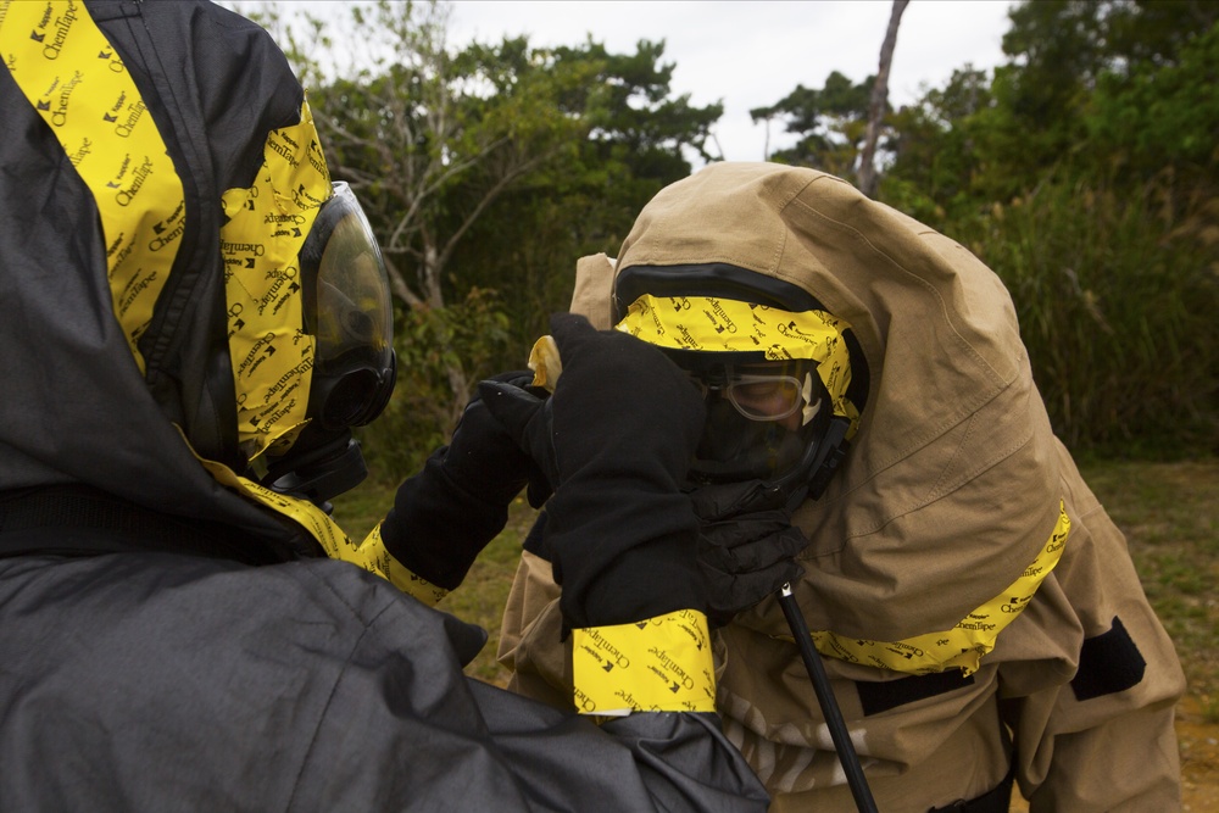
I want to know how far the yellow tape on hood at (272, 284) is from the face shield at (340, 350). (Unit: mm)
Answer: 90 mm
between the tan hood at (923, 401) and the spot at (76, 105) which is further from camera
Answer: the tan hood at (923, 401)
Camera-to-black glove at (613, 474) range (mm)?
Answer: 883 mm
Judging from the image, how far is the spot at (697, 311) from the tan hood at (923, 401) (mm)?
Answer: 194 mm
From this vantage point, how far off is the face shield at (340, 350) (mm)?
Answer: 990 mm
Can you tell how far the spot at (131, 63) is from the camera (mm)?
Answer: 836 mm
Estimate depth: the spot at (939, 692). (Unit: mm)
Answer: 1074 mm
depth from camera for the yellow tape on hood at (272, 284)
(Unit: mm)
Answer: 919 mm
